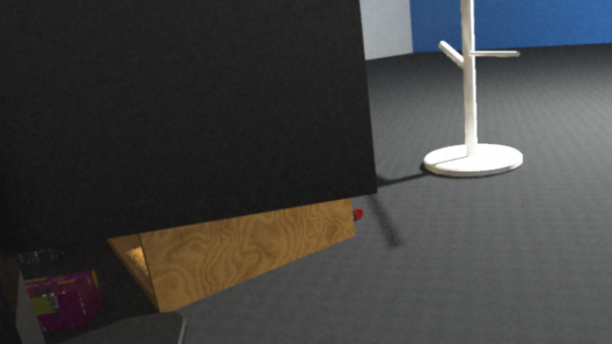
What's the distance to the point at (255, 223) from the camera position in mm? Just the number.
499
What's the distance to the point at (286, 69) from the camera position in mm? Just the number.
317
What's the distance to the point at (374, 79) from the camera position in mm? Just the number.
2398
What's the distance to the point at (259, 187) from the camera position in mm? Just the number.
335
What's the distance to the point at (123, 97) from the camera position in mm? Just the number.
310
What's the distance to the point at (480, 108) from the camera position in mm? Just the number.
1270
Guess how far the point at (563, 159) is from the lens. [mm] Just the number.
753
